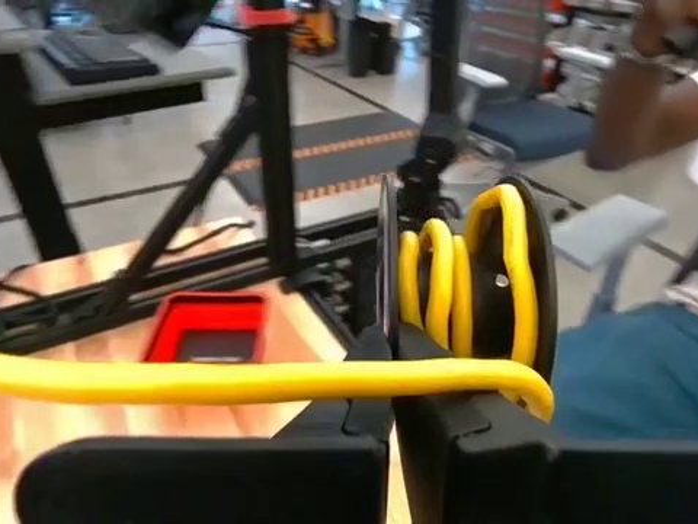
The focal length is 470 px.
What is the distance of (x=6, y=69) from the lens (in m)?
0.703

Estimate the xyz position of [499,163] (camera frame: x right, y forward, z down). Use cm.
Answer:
(58.3, 183.8, -38.1)

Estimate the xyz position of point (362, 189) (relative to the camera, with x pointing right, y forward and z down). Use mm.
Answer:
(70, 2454, -373)

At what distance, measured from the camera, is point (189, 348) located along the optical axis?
0.517 metres

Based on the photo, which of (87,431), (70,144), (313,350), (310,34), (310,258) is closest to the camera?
(87,431)

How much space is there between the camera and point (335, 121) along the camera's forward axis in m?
3.319

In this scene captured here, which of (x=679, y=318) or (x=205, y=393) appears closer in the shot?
(x=205, y=393)

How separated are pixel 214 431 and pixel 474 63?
2.004 m

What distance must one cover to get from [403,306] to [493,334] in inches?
0.89

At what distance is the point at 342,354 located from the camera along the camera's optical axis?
20.93 inches

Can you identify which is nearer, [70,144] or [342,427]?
[342,427]

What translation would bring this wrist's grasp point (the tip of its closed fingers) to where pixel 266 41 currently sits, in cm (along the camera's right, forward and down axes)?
(-9.2, 36.4, -24.2)

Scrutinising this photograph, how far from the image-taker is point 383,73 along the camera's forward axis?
4.478 m

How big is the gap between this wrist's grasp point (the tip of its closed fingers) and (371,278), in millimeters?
613

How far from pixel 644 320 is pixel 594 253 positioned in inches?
6.85

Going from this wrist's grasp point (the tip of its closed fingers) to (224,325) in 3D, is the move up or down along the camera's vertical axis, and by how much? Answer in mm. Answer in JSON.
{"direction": "down", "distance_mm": 53}

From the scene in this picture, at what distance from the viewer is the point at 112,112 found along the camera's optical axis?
833 millimetres

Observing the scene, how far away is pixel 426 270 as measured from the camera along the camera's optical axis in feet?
0.399

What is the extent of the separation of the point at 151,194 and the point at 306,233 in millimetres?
1926

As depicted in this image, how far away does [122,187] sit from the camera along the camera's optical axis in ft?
7.880

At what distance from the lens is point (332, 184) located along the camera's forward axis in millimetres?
2492

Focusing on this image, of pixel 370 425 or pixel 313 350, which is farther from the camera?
pixel 313 350

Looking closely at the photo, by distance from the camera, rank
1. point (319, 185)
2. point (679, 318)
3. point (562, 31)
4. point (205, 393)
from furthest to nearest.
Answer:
point (562, 31)
point (319, 185)
point (679, 318)
point (205, 393)

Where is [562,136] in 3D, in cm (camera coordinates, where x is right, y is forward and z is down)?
(79.3, 176.1, -46.9)

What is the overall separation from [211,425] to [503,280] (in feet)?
1.322

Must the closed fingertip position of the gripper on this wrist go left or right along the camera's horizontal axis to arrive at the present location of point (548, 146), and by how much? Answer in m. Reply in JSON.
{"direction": "right", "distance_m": 0.728}

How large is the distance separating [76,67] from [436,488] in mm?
942
